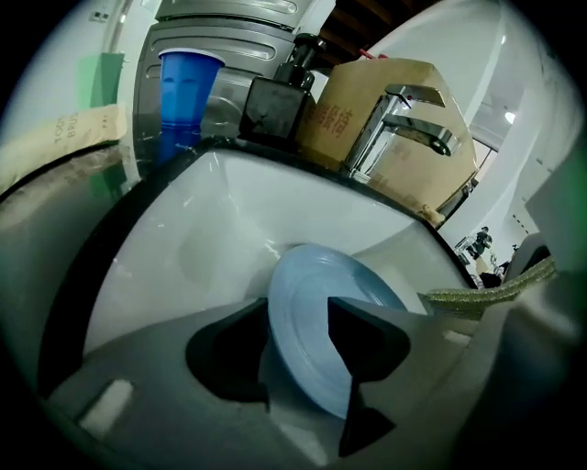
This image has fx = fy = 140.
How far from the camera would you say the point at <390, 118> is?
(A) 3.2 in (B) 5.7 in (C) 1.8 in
B

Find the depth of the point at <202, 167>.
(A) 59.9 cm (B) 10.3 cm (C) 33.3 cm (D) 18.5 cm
B

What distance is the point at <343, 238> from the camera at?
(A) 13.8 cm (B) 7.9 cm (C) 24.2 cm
C

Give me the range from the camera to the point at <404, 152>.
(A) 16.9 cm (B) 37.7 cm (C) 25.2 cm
C

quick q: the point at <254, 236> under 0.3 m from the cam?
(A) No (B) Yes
B

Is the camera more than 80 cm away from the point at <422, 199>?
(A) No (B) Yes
A

